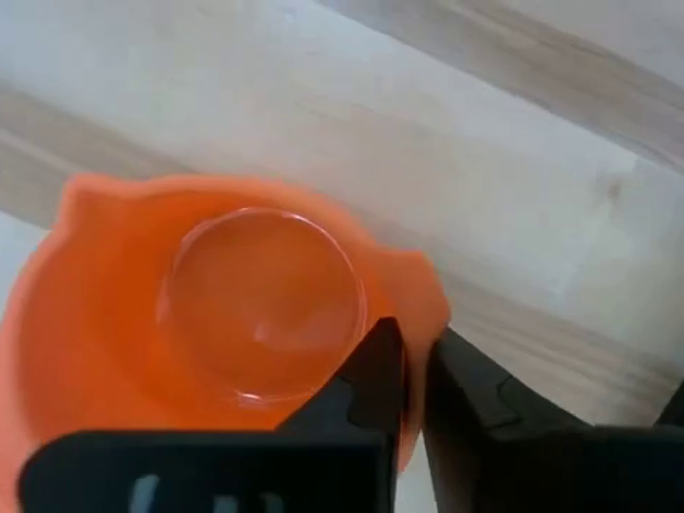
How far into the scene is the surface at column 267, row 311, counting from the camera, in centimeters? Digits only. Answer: 12.7
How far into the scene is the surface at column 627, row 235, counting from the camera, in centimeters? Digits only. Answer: 12.4
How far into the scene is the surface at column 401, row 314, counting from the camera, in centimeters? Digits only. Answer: 9.8
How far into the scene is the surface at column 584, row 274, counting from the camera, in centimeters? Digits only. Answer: 12.7
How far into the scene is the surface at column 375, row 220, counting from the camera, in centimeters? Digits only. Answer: 12.7
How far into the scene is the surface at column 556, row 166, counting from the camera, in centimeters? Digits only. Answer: 12.2
